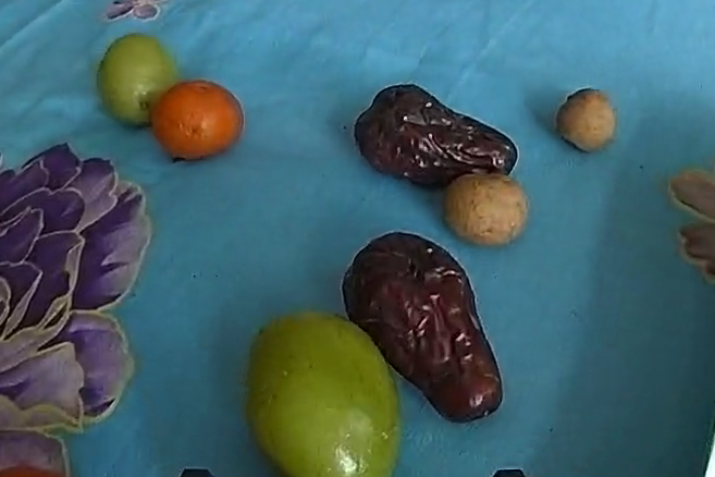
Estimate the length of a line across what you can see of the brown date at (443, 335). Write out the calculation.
Physical span ≈ 5.3 cm
Endpoints: (366, 246), (500, 401)
Apparent span = √((500 - 366)² + (401 - 246)²) = 205 px
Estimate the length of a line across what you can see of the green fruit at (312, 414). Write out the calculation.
Physical span ≈ 3.6 cm
Endpoints: (246, 414), (398, 414)
Apparent span = 398 - 246 = 152 px
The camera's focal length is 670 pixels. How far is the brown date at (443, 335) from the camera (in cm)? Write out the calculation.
Depth = focal length × physical span / apparent span = 670 × 5.3 / 205 = 17.3 cm
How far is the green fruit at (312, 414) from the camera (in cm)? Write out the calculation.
Depth = focal length × physical span / apparent span = 670 × 3.6 / 152 = 15.9 cm
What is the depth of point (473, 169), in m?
0.214
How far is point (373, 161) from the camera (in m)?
0.224
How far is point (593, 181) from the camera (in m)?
0.223
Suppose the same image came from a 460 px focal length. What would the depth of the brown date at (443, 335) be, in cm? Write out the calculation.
Depth = focal length × physical span / apparent span = 460 × 5.3 / 205 = 11.9 cm
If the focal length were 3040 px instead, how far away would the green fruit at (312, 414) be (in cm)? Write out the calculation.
Depth = focal length × physical span / apparent span = 3040 × 3.6 / 152 = 72.0 cm
